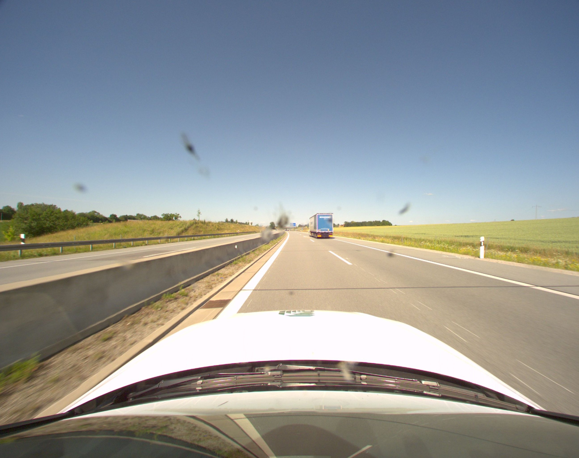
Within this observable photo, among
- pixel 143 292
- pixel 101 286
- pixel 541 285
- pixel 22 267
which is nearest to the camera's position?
pixel 101 286

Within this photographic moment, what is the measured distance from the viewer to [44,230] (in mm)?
44040

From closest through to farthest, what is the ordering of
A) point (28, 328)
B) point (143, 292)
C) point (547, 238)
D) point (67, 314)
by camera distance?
point (28, 328)
point (67, 314)
point (143, 292)
point (547, 238)

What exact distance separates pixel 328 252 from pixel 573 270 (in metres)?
9.89

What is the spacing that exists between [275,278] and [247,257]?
424cm

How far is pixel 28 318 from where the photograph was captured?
8.22ft

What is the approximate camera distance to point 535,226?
52.7m

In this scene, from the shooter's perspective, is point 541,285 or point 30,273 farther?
point 30,273

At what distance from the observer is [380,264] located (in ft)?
29.6

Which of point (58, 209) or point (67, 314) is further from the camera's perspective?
point (58, 209)

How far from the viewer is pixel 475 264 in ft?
28.3

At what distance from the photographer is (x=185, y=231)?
144 feet

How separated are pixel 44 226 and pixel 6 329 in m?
64.7

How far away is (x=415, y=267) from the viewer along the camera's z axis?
831 cm

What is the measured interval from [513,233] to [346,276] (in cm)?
5293

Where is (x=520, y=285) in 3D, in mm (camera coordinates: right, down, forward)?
(5872, 1472, 5602)

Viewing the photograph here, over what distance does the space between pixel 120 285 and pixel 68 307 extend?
2.86ft

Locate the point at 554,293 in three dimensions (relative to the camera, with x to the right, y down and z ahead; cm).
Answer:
(579, 144, 481)

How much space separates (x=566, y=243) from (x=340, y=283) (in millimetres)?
33592

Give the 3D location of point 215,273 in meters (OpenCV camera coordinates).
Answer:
(-2.60, 1.51, 7.26)

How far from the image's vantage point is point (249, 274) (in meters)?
7.64

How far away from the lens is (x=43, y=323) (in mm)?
2606

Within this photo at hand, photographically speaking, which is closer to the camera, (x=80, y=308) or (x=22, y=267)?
(x=80, y=308)
